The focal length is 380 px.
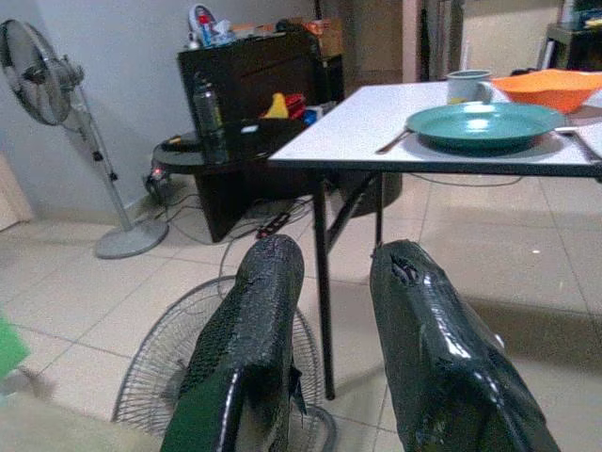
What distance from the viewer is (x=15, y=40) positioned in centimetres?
131.0

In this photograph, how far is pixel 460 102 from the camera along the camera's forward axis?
0.728m

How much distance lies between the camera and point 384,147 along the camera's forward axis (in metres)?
0.640

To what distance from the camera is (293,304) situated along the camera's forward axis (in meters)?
0.076

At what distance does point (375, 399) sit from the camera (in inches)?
38.38

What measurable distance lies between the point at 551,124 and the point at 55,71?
59.06 inches

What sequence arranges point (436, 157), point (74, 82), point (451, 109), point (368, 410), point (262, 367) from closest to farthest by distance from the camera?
1. point (262, 367)
2. point (436, 157)
3. point (451, 109)
4. point (368, 410)
5. point (74, 82)

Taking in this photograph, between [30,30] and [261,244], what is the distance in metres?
1.653

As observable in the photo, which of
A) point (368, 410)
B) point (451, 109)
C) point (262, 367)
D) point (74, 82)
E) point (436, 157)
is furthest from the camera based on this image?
point (74, 82)

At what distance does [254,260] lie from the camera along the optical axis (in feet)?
0.271

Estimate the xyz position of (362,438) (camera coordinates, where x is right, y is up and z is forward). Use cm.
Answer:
(13.7, -49.8, 90.2)

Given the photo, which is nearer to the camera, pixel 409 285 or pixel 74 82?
pixel 409 285

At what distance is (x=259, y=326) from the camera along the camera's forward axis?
0.211 ft

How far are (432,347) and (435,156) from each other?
1.806 ft

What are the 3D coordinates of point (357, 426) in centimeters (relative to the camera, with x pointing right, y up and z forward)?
(13.0, -48.3, 92.8)

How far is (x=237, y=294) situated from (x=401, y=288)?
32 mm

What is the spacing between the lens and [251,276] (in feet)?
0.252

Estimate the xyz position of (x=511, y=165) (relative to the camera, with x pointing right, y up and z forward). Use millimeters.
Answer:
(283, 84, 523)

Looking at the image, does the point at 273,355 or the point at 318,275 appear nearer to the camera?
the point at 273,355

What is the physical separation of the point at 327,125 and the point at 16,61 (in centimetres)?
124.5

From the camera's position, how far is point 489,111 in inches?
26.23

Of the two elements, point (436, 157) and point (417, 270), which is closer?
point (417, 270)

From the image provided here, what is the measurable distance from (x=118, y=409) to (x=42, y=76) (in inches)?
48.68
